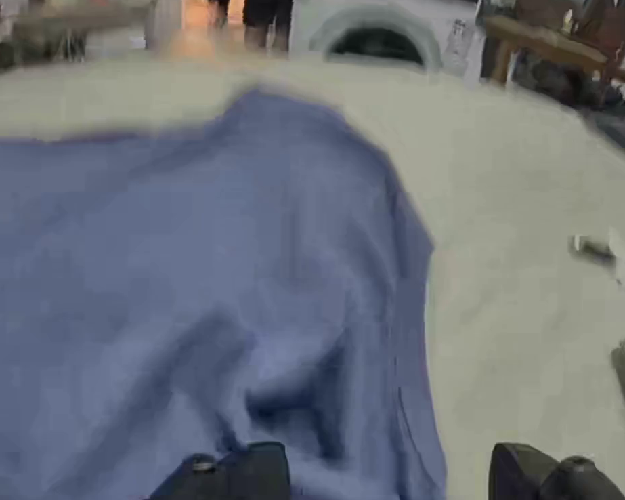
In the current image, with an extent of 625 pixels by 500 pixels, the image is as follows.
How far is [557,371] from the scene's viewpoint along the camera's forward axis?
225 mm

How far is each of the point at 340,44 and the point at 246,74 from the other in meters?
0.502

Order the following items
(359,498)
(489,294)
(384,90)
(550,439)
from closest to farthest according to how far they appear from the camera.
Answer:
(359,498) → (550,439) → (489,294) → (384,90)

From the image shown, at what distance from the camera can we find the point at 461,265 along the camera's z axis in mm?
312

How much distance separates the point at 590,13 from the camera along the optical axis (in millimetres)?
916

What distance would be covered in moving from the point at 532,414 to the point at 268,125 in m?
0.399

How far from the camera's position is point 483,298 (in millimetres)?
281

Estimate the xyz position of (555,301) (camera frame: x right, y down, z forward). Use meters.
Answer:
(0.204, 0.042, 0.279)

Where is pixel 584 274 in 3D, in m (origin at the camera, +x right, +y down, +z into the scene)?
(0.261, 0.020, 0.307)

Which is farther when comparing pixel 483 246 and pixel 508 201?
pixel 508 201

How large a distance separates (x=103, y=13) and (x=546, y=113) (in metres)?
1.244

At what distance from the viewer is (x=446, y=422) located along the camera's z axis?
0.666 feet

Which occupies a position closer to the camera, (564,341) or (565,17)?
(564,341)

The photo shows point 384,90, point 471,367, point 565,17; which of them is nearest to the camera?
point 471,367

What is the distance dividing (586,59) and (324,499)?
1.429 metres

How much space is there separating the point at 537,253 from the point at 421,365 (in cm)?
19.7

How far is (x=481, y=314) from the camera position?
0.882ft

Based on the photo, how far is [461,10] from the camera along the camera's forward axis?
3.368ft

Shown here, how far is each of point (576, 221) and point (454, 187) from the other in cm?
15.8

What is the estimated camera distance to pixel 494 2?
114.4cm

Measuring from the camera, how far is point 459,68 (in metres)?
1.151

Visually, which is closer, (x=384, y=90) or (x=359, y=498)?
(x=359, y=498)

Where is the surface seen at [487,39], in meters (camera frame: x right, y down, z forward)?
(0.555, -0.728, 1.089)
